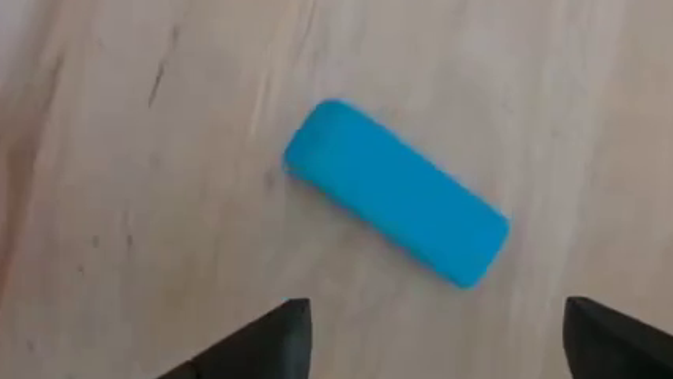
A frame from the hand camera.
1. Jaw opening for the light-blue eraser block at [345, 155]? Report lengths in meters. Round it. Digits only.
0.02
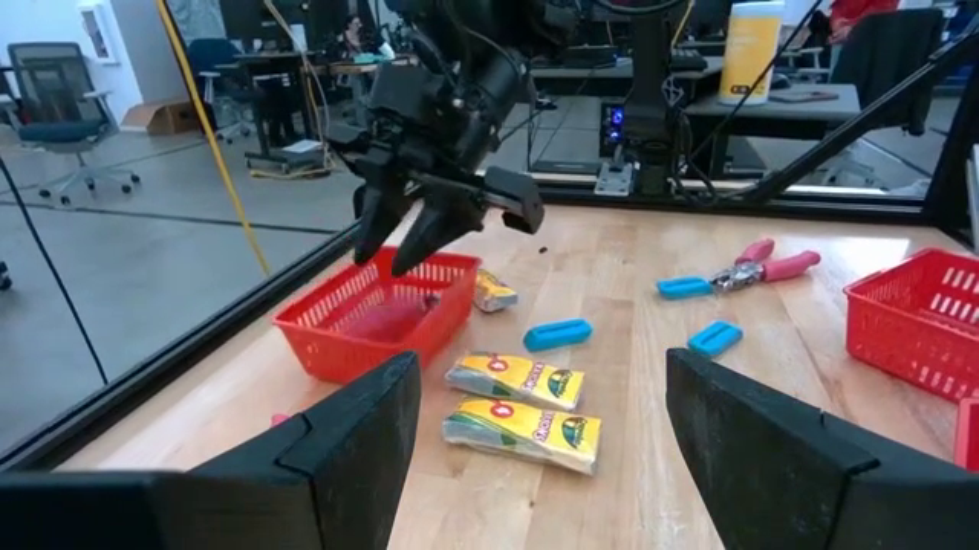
2. Jaw opening for the yellow crayon pack at [500, 427]? Report lengths in meters. Round it. Digits only.
0.03
